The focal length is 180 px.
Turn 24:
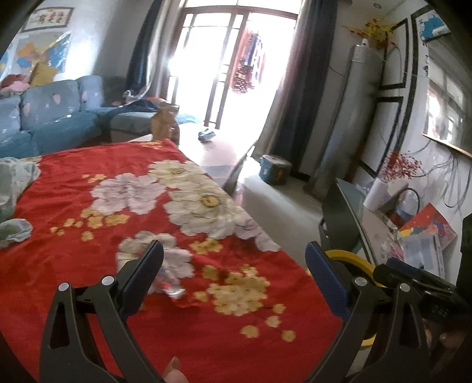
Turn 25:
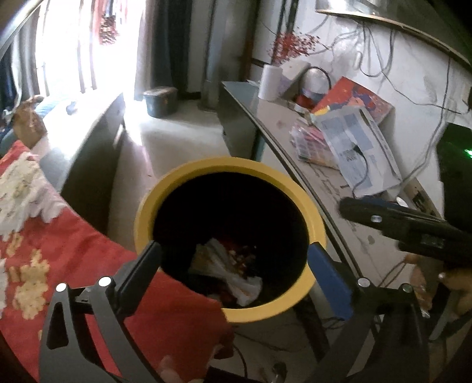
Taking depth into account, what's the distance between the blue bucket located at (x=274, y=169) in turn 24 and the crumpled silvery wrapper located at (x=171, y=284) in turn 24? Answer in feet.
Just about 5.6 feet.

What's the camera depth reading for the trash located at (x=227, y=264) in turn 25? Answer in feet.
That's 1.2 feet.

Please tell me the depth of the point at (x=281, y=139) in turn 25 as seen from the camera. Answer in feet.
Depth: 1.9 feet.

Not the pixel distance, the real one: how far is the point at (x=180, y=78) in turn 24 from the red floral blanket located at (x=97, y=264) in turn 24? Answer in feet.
approx 9.1 feet

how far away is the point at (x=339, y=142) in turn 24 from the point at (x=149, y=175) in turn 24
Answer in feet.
It comes to 5.6 feet.

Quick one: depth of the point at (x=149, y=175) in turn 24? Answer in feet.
The point at (x=149, y=175) in turn 24 sits about 1.3 feet away.

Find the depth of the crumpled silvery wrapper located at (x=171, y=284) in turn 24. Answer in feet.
It's 0.6 feet away.

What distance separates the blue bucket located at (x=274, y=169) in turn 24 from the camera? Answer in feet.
5.9 feet from the camera.

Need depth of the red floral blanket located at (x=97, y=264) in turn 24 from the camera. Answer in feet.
The red floral blanket located at (x=97, y=264) in turn 24 sits about 0.6 feet away.

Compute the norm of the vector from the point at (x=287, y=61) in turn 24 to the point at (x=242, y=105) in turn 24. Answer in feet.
Around 4.0 feet.

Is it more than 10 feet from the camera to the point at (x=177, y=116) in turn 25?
No

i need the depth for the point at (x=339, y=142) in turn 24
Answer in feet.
The point at (x=339, y=142) in turn 24 sits about 5.0 feet away.

